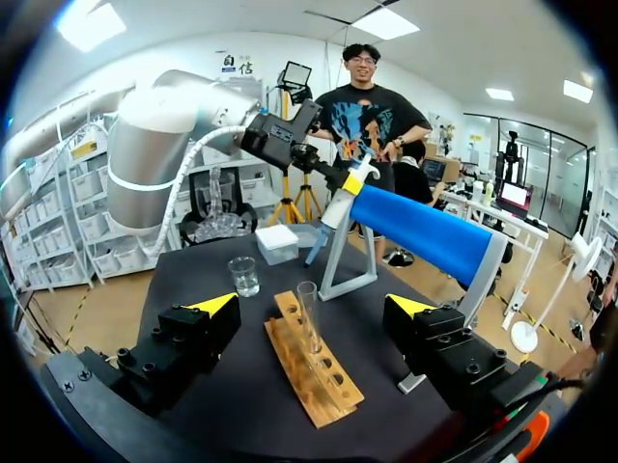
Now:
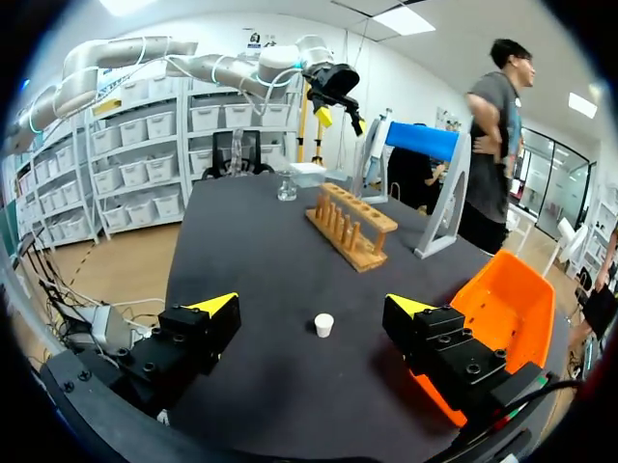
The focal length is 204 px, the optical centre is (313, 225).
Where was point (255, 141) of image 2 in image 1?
[234, 179]
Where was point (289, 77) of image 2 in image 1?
[216, 133]
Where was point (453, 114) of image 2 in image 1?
[446, 117]
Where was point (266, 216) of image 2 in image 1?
hidden
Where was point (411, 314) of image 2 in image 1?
on the gripper
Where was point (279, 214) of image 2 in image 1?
hidden
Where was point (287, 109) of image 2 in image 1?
hidden
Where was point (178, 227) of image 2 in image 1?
hidden
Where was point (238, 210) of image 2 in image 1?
hidden
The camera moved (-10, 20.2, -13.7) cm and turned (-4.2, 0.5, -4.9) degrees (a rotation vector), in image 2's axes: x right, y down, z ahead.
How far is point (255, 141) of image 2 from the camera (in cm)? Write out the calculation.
Match in image 1: (234, 179)
Lens distortion: too large to triangulate
Estimated depth ≈ 162.0 cm
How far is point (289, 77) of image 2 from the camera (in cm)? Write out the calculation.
Match in image 1: (216, 133)
Lens distortion: too large to triangulate
Estimated depth ≈ 45.7 cm
